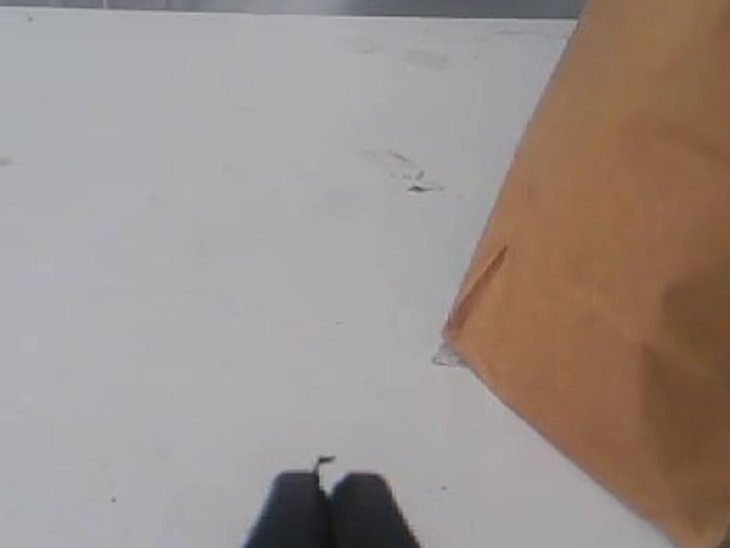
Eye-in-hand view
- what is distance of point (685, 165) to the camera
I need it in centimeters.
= 30.6
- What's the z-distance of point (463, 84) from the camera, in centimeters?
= 67.7
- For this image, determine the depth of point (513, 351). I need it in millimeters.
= 388
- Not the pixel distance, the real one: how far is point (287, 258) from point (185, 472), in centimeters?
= 14.5
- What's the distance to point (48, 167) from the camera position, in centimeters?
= 51.2
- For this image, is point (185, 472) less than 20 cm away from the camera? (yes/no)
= no
